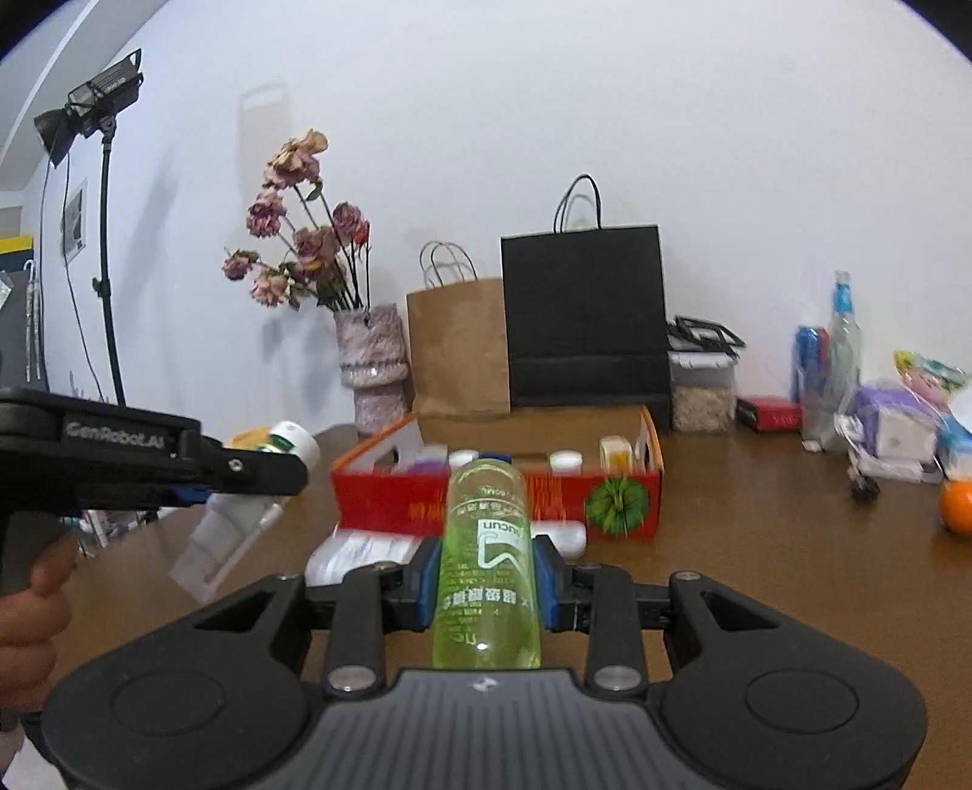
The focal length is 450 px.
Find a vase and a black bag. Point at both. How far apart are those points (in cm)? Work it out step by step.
Vase: at (372, 358), depth ~ 79.6 cm
Black bag: at (585, 295), depth ~ 65.2 cm
Difference in the image plane ~ 36.4 cm
Depth difference = 79.6 - 65.2 = 14.4 cm
Distance = sqrt(difference in the image plane**2 + depth difference**2) = sqrt(36.4**2 + 14.4**2) = 39.1 cm
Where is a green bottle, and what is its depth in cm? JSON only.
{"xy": [487, 621], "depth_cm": 11.2}
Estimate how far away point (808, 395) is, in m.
0.585
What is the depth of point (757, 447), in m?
0.566
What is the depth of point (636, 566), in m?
0.353
